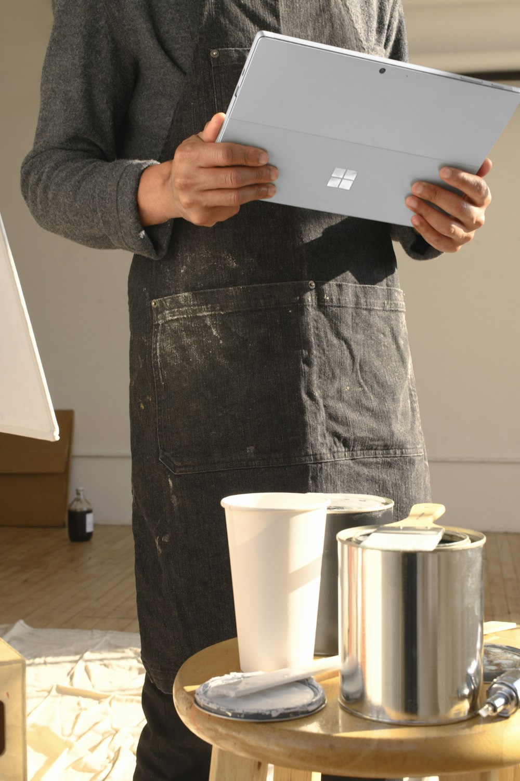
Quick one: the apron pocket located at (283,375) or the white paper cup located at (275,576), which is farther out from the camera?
The apron pocket
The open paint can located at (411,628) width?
~10.2cm
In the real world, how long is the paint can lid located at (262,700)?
~9.6cm
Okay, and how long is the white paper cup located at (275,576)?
~13.7cm
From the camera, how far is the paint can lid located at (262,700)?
~88.5cm
